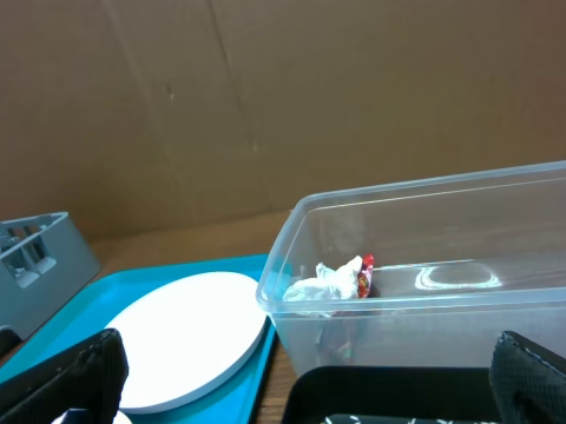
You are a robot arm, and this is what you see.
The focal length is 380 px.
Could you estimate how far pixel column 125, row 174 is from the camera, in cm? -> 67 cm.
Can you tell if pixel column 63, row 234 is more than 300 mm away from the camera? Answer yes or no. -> Yes.
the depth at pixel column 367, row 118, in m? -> 0.55 m.
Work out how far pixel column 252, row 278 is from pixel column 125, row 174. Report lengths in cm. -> 33 cm.
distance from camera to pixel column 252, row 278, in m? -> 0.48 m.
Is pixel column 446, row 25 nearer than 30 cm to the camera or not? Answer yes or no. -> No.
